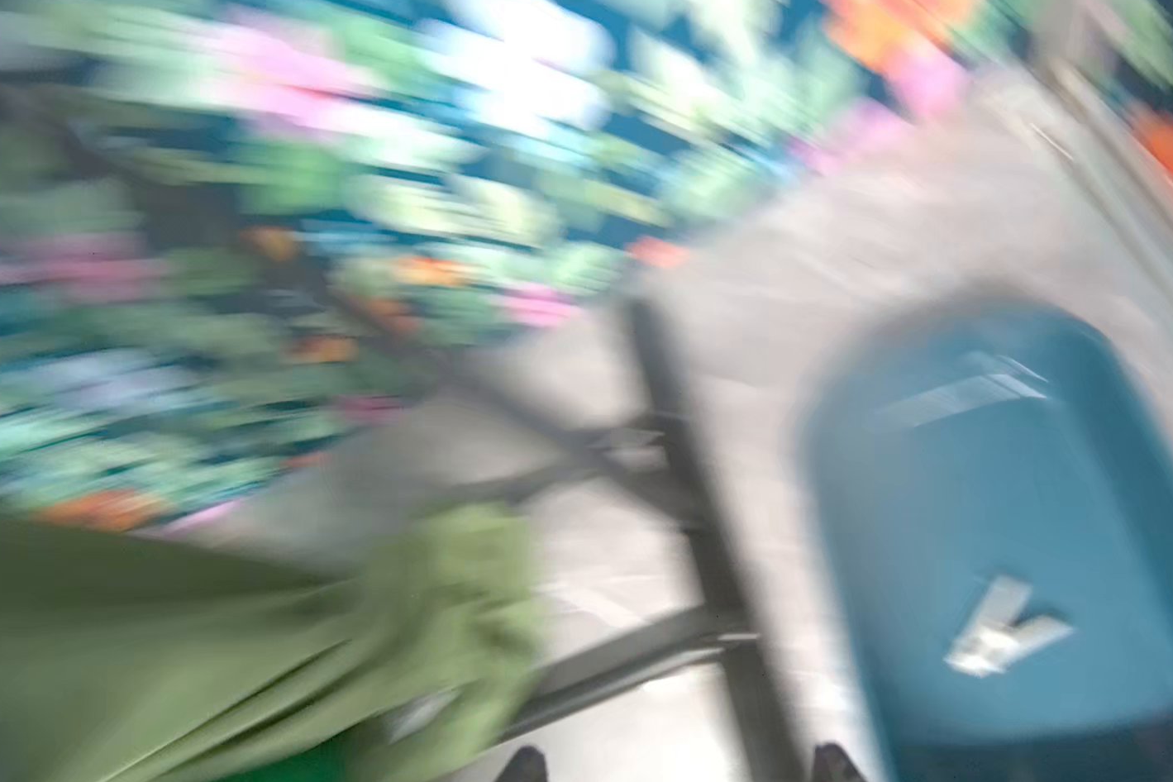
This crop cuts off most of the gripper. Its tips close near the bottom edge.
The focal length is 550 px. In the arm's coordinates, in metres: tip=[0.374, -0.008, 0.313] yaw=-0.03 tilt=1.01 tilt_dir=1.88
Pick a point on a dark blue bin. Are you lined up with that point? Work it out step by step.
Dark blue bin: at (1118, 765)
Going straight down, the gripper lands at: (885, 767)
Offset right in the image ≈ 0.103 m
Offset up in the image ≈ 0.002 m
Image right, in the arm's axes = (cos(yaw), sin(yaw)) = (cos(-0.03), sin(-0.03)) = (1.000, -0.030)
Image up, in the arm's axes = (-sin(yaw), cos(yaw)) = (0.030, 1.000)
Move = offset right × image right + offset up × image up = 0.103 × (1.000, -0.030) + 0.002 × (0.030, 1.000) = (0.103, -0.001) m
New position = tip + move = (0.374, -0.008) + (0.103, -0.001) = (0.477, -0.009) m
Length of the move = √(0.103² + (-0.001)²) = 0.103 m
Lined up (within 0.02 m)? 0.103 ≥ 0.02, so no
